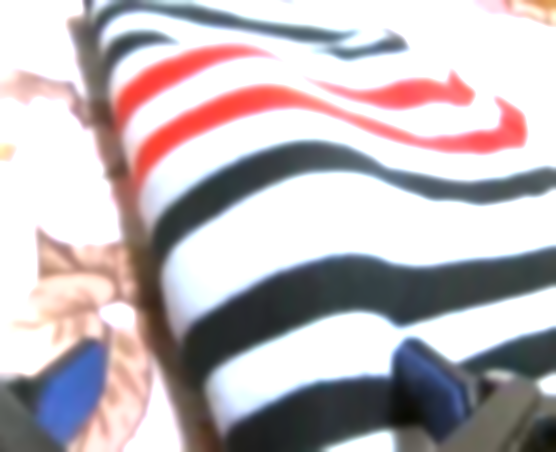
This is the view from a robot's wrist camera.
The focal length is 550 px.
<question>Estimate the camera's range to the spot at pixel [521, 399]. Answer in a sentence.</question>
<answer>The depth at the spot at pixel [521, 399] is 8.9 cm.</answer>
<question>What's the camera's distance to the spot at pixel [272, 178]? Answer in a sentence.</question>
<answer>The range from the camera to the spot at pixel [272, 178] is 16.9 cm.</answer>
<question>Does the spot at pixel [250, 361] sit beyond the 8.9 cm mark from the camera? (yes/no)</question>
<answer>Yes</answer>
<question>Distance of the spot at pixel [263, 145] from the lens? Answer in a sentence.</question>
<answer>The depth at the spot at pixel [263, 145] is 17.8 cm.</answer>
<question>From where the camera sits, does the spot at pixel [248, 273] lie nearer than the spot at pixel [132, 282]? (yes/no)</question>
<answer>Yes</answer>
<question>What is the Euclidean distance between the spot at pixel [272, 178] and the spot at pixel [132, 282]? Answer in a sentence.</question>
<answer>Measured point to point, the spot at pixel [272, 178] and the spot at pixel [132, 282] are 6.2 cm apart.</answer>
